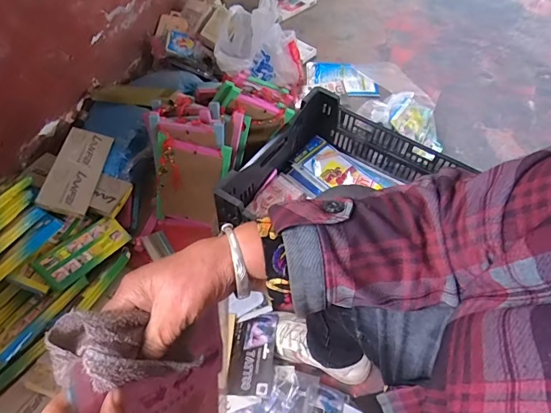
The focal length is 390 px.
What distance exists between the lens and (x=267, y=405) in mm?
682

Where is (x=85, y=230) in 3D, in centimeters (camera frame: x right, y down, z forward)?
(-38.6, 4.9, 80.0)

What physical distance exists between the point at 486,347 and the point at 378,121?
0.814 meters

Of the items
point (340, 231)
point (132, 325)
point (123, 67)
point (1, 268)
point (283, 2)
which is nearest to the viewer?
point (132, 325)

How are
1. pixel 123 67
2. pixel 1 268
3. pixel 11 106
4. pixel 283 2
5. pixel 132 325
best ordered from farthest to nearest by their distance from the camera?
pixel 283 2 > pixel 123 67 > pixel 11 106 > pixel 1 268 > pixel 132 325

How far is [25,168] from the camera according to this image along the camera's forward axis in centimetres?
84.5

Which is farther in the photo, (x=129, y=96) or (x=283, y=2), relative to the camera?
(x=283, y=2)

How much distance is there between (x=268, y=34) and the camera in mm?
1122

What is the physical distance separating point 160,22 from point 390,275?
3.932 ft

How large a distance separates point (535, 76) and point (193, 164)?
47.41 inches

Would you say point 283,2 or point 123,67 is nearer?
point 123,67

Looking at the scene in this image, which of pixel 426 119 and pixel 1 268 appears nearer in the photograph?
pixel 1 268

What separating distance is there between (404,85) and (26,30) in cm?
98.9

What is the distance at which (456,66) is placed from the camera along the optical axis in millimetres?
1296

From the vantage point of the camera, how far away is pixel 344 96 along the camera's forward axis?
1.219 m

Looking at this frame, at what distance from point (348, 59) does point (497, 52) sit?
51.9 centimetres

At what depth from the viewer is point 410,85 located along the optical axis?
1.211m

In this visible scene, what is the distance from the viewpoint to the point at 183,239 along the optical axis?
89.8cm

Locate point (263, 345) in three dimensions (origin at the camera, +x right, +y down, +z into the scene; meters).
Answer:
(-0.023, 0.262, 0.741)

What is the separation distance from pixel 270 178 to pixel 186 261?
2.220 feet

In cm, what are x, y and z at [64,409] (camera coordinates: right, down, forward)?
(-13.6, 13.1, 25.3)

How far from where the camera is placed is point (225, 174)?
82.7 centimetres

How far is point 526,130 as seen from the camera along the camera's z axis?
118.9 centimetres
